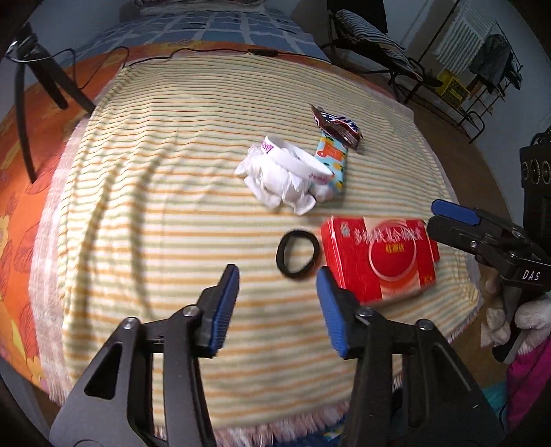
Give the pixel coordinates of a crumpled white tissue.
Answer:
(279,182)

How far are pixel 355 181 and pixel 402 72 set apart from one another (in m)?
1.011

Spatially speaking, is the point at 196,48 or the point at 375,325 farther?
the point at 196,48

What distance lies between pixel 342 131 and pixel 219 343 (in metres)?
0.243

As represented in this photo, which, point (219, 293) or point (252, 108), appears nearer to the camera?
point (219, 293)

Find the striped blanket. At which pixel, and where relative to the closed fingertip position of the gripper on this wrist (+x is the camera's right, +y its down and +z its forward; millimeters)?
[145,193], offset (-110, -55, 23)

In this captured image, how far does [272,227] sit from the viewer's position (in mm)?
174

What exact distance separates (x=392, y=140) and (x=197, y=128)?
298 millimetres

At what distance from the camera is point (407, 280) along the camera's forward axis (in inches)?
6.50

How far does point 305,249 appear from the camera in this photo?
0.570 feet

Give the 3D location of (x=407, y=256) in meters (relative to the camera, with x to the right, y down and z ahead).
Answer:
(0.127, 0.038, 0.176)

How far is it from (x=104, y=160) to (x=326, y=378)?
282 mm

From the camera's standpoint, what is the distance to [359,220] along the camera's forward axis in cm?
17.9

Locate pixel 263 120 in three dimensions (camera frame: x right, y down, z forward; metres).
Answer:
(-0.014, -0.111, 0.227)

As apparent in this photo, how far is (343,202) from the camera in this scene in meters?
0.207

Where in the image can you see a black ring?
[298, 254]

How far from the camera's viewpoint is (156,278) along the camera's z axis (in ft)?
0.431

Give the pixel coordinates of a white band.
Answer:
(296, 160)

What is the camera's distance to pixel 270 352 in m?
0.132

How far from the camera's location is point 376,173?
245 mm
